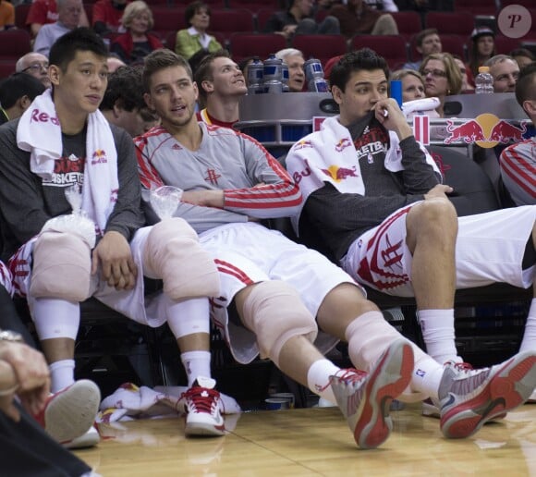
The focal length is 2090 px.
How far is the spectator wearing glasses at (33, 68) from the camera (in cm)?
1291.4
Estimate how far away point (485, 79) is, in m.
10.969
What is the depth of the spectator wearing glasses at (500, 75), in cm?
1288.3
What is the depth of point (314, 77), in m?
9.539
